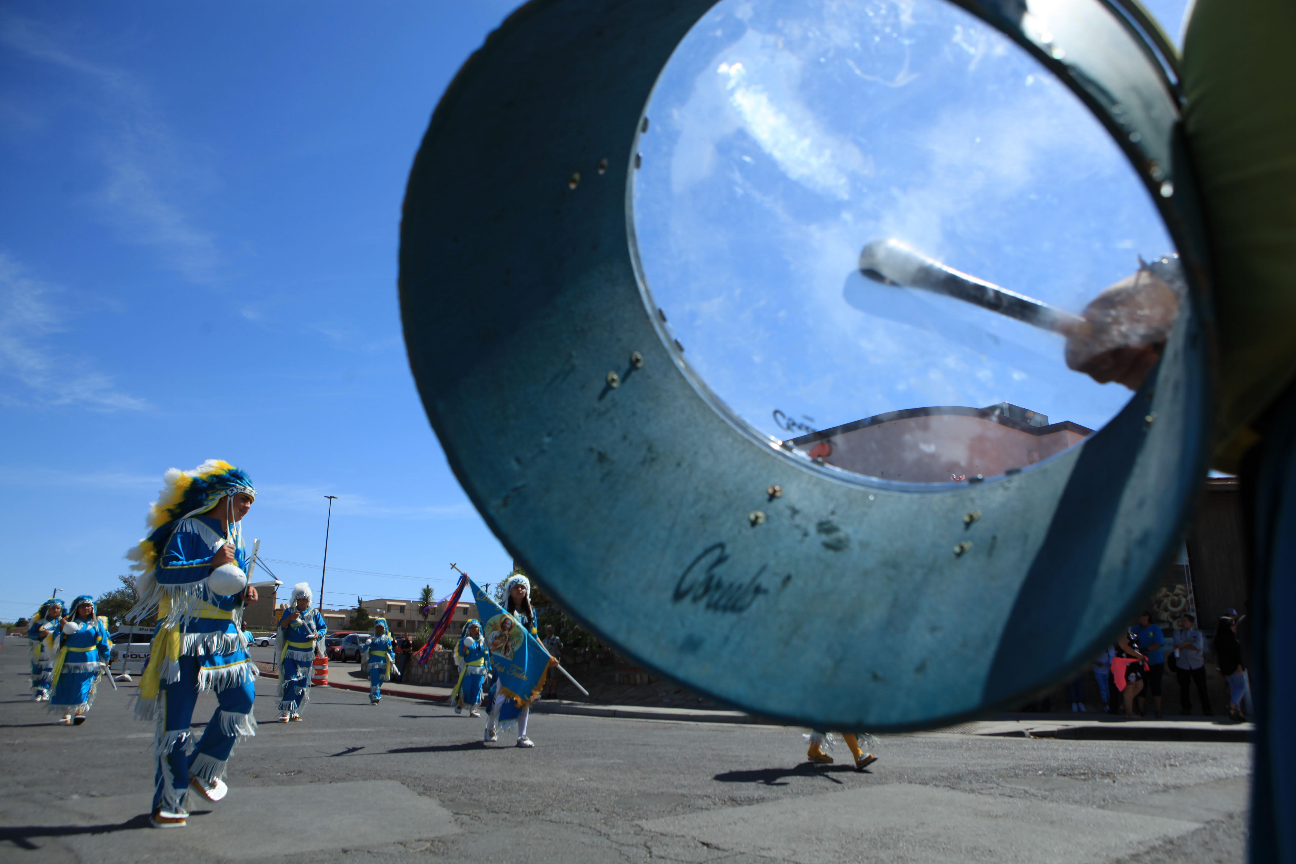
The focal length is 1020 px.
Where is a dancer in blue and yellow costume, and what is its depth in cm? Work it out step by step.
Pixel: (194, 630)
Endpoints: (179, 827), (202, 464)
Size in the image = √((202 - 179)² + (827 - 464)²) = 364 px
Actual size ≈ 164.8 cm
Distance = focal length × actual size / size in the image = 1020 × 164.8 / 364 = 461.8 cm
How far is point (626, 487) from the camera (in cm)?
217.9
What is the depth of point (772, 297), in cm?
217.4
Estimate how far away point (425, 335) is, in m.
2.119
